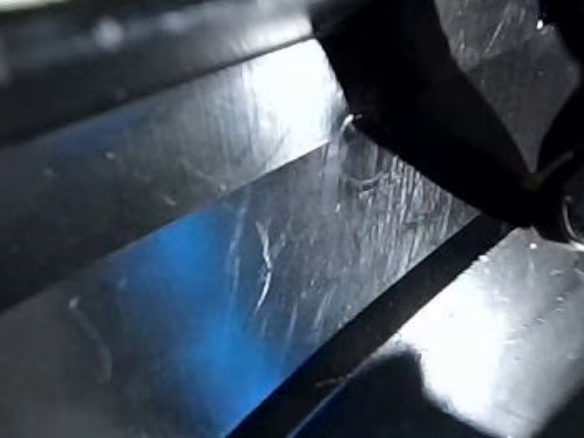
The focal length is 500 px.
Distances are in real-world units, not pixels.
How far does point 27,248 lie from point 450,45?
0.292 ft

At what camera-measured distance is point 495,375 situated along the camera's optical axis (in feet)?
0.450

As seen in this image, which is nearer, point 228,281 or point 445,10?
point 445,10

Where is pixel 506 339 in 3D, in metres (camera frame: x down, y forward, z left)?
(0.032, 0.129, -0.058)

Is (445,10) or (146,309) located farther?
(146,309)

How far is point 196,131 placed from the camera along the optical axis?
0.346 ft

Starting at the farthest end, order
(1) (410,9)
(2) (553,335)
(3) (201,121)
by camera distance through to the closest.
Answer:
(2) (553,335) > (3) (201,121) > (1) (410,9)

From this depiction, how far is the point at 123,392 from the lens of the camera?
0.124 m

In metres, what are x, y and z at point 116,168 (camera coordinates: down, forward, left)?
(-0.010, 0.102, 0.033)

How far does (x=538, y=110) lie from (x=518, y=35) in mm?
18

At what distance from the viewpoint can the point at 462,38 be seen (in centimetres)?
9.2

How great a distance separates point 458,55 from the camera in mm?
93

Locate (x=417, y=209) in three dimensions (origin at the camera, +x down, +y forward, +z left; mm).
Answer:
(-2, 111, -29)

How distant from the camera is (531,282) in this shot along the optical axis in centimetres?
12.6

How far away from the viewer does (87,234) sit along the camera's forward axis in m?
0.107

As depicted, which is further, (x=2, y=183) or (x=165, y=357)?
(x=165, y=357)

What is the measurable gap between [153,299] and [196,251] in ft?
0.046

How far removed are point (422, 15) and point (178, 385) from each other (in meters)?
0.100

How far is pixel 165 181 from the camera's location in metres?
0.109

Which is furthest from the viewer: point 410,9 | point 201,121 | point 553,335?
point 553,335

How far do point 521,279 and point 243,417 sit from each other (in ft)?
0.247

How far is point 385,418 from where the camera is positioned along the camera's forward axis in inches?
4.90
